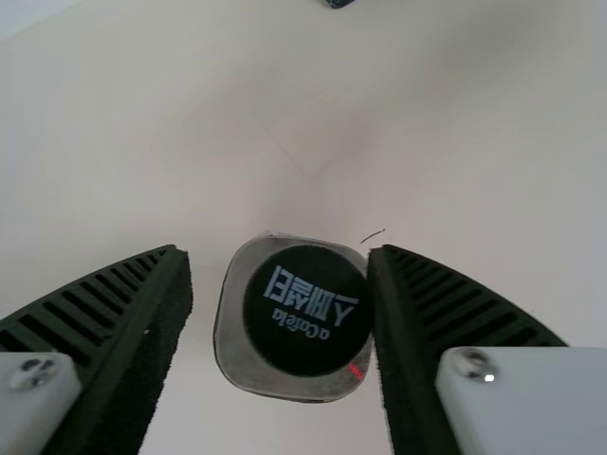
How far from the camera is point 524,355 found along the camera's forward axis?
0.07m

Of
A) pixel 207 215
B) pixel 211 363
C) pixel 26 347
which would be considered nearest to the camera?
pixel 26 347

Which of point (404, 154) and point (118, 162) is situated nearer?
point (118, 162)

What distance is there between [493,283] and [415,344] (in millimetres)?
241

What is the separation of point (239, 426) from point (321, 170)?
193mm

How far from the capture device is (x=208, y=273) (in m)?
0.27

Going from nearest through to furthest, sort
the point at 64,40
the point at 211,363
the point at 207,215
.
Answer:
the point at 211,363
the point at 207,215
the point at 64,40

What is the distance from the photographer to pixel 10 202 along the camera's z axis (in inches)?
10.55

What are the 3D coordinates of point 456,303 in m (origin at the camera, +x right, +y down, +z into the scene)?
(0.038, 0.020, 0.091)

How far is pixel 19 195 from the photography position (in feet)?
0.89

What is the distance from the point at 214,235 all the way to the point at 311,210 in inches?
2.96

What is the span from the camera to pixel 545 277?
28.9 centimetres

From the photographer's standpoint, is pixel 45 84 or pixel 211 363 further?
pixel 45 84

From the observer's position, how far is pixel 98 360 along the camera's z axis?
0.07 meters

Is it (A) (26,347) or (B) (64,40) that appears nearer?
(A) (26,347)

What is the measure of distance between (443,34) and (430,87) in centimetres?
6.1

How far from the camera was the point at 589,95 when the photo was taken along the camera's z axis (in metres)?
0.34

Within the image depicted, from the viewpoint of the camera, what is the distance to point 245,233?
277mm

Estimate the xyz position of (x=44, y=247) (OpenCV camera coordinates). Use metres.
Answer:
(-0.186, 0.019, 0.262)

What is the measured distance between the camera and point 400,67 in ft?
1.07

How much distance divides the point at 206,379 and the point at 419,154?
23.7 cm

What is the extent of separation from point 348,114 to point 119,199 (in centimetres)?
19.4

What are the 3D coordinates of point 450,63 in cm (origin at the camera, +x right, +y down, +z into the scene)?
(13.4, -14.4, 33.3)
